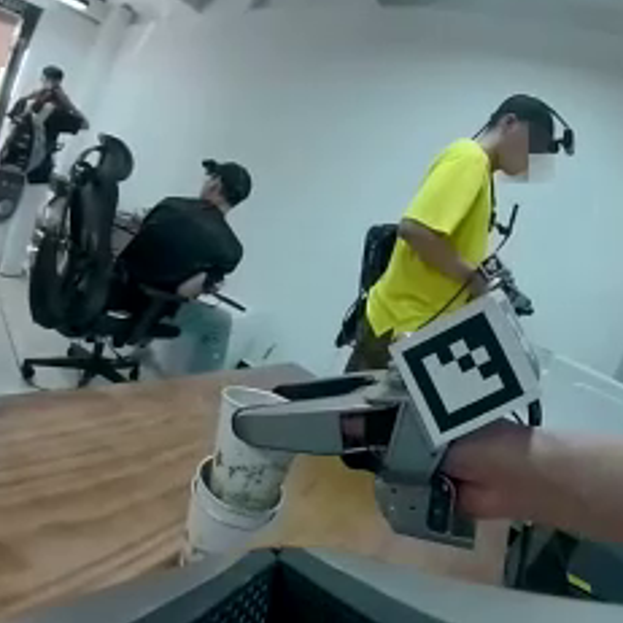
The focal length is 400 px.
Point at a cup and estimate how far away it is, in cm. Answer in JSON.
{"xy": [249, 476], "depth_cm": 29.2}
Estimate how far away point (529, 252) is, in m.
1.778
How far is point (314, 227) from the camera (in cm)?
243.1
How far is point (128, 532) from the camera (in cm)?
34.5
